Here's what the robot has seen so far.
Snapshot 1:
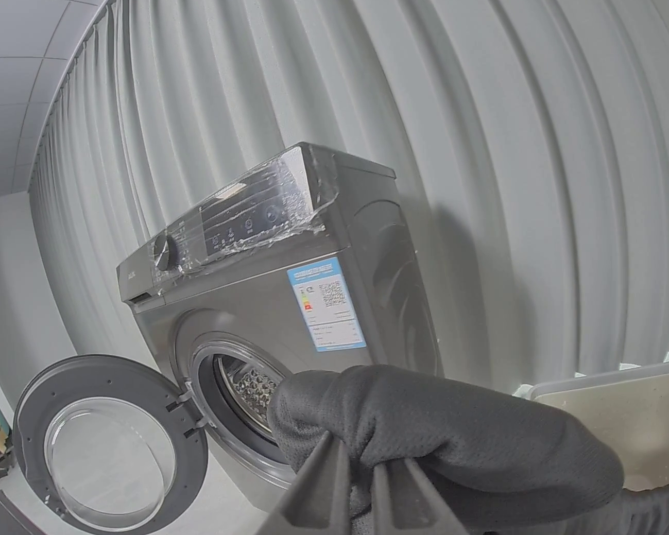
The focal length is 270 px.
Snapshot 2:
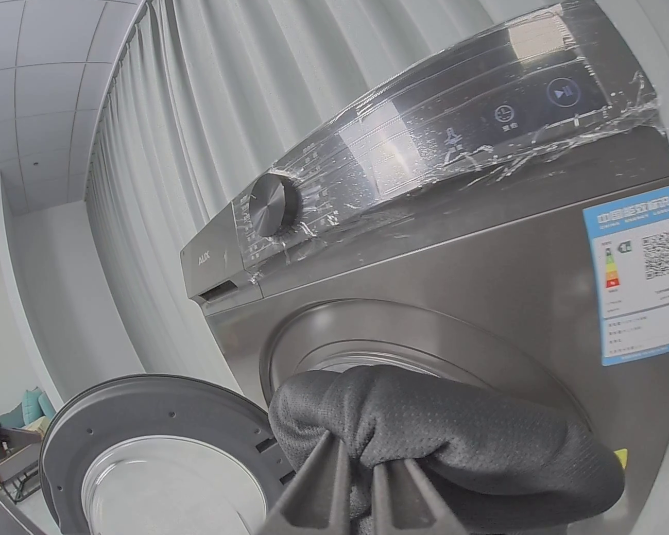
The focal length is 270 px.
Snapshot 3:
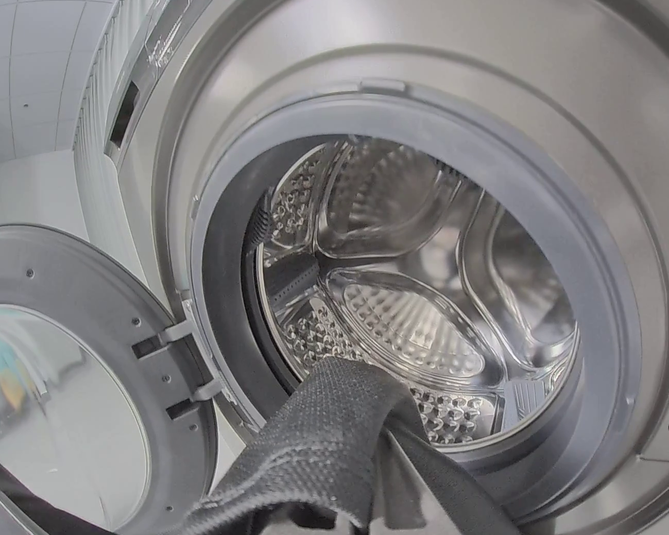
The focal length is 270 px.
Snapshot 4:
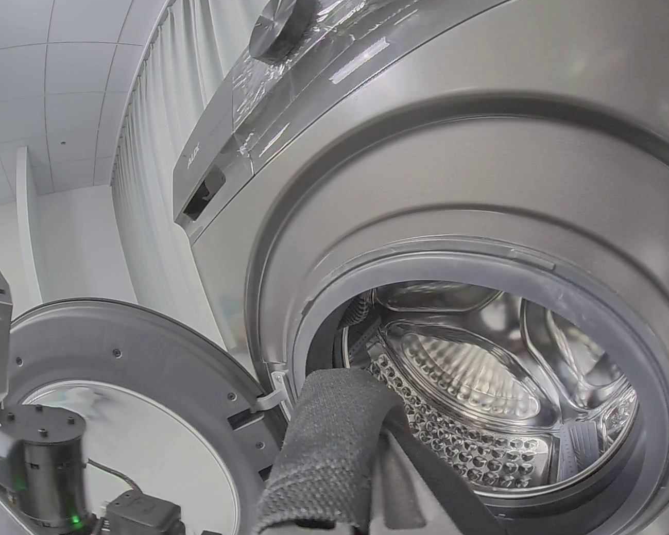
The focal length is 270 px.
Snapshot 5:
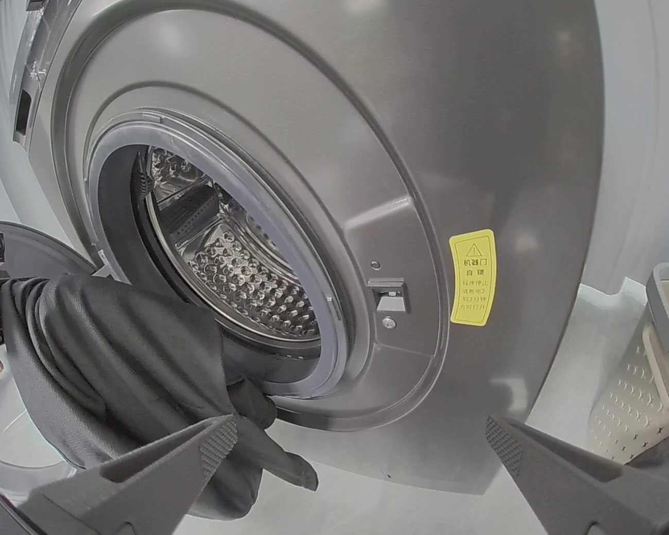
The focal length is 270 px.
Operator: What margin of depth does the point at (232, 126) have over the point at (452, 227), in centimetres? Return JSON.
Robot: {"result_cm": 2.2}
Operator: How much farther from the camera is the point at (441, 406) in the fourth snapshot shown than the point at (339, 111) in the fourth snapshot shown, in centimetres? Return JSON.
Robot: {"result_cm": 31.8}
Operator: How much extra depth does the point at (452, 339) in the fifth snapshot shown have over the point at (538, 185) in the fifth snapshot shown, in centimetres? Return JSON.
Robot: {"result_cm": 6.2}
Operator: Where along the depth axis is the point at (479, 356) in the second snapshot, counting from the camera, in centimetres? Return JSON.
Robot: {"result_cm": 18.8}
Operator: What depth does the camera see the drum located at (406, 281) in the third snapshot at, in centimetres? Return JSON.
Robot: {"result_cm": 43.4}
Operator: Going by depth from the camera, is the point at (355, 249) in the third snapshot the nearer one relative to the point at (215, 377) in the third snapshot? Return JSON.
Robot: {"result": false}
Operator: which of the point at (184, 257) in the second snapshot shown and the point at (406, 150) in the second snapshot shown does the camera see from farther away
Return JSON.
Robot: {"result": "point at (184, 257) in the second snapshot shown"}
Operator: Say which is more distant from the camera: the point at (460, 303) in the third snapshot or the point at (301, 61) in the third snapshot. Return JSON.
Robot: {"result": "point at (460, 303) in the third snapshot"}
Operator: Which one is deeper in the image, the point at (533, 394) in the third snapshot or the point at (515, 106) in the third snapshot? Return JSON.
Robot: {"result": "point at (533, 394) in the third snapshot"}
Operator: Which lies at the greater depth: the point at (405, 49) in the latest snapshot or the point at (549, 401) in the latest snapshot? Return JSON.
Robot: {"result": "point at (549, 401) in the latest snapshot"}
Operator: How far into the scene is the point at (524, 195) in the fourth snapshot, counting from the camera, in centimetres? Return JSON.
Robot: {"result_cm": 10.4}
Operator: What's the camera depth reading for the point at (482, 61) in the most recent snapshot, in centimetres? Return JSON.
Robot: {"result_cm": 6.7}
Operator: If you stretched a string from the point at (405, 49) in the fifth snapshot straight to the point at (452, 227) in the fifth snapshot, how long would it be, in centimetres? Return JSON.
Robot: {"result_cm": 7.1}
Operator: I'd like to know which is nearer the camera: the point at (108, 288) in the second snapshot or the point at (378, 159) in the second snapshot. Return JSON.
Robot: {"result": "point at (378, 159) in the second snapshot"}
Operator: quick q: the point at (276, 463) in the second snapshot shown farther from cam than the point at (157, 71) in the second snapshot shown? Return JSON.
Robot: {"result": false}
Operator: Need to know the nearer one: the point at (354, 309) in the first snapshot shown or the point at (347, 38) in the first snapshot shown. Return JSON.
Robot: {"result": "point at (354, 309) in the first snapshot shown"}
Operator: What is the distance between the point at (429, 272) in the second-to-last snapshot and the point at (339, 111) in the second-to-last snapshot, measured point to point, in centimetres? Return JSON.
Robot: {"result_cm": 10.6}
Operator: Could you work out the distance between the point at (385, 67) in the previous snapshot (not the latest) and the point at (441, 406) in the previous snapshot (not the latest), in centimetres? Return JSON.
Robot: {"result_cm": 54.4}
